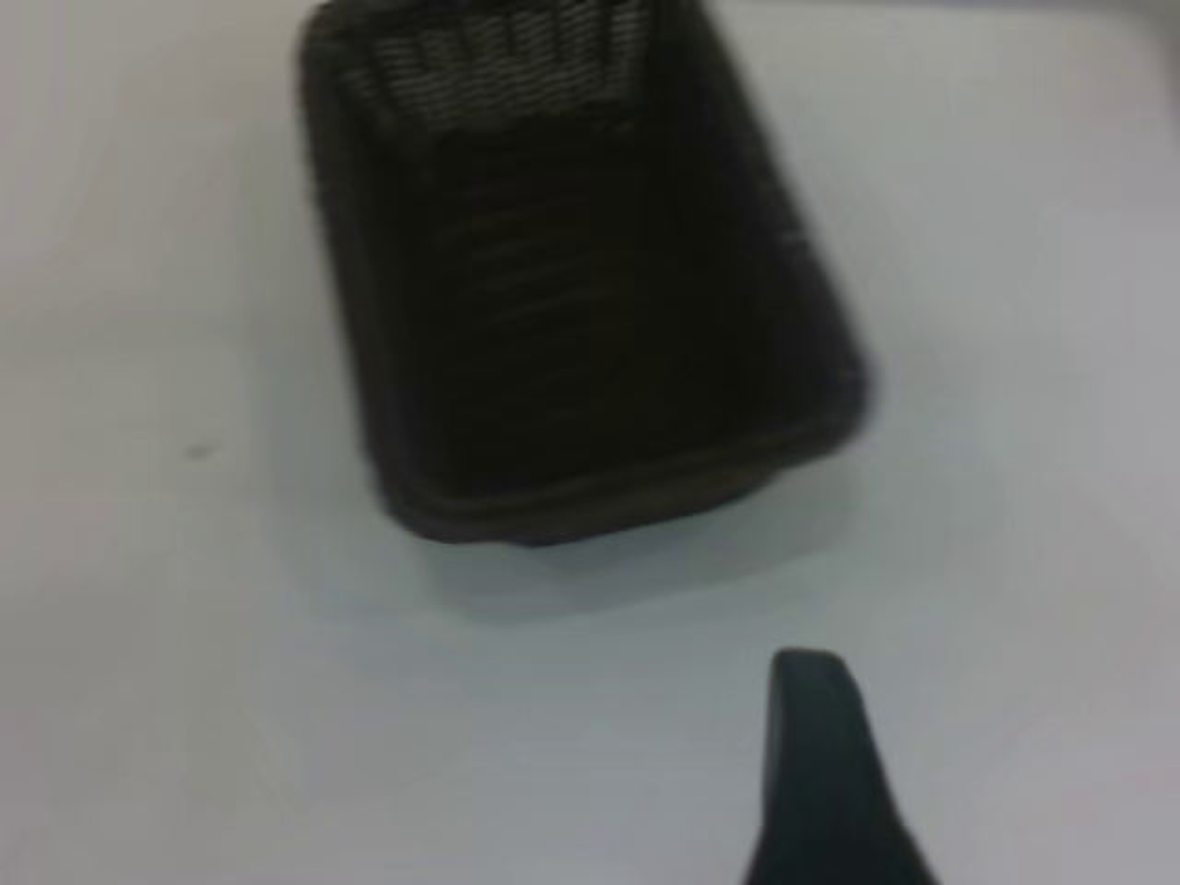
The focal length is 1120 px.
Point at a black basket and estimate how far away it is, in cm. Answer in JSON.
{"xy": [555, 279], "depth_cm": 57.5}
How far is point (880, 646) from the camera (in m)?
0.48
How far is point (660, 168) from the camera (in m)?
0.60
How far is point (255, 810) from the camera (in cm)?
45.5
